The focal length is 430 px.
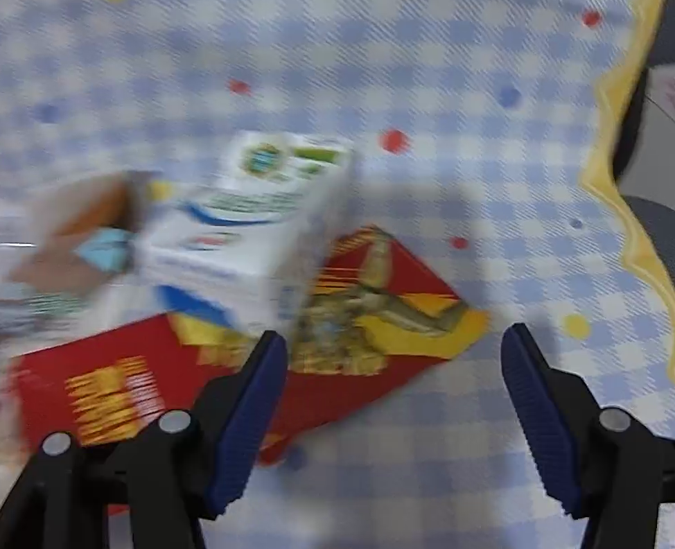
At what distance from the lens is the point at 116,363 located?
16.1 centimetres

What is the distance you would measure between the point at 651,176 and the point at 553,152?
0.35 meters

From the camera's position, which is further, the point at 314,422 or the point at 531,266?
the point at 531,266

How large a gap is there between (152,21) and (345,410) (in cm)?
21.2

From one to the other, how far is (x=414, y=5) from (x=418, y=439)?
0.21m

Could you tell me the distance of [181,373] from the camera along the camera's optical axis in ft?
0.54

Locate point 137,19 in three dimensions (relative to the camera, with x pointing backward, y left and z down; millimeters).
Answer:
(-179, 111, -130)

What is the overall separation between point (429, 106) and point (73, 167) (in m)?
0.24

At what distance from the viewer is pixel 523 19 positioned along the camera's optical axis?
187 millimetres

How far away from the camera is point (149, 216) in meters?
0.24

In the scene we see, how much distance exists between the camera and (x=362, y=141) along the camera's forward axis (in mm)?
254

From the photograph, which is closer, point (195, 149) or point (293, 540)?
point (293, 540)

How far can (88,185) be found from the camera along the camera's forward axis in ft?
0.71

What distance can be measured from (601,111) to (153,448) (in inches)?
11.70

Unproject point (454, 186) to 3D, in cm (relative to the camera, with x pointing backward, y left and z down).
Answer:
(-25.5, -7.2, -5.4)

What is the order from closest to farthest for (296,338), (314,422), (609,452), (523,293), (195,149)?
(609,452) → (314,422) → (296,338) → (523,293) → (195,149)

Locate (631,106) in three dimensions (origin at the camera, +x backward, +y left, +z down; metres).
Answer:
(-0.229, -0.203, -0.115)

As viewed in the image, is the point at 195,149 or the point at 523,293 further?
the point at 195,149

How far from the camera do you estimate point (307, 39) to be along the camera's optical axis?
200mm

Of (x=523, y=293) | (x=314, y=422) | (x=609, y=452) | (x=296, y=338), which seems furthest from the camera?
(x=523, y=293)

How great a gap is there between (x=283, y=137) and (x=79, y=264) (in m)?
0.13

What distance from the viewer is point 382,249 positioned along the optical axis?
222 mm

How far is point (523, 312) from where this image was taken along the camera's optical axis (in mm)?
197
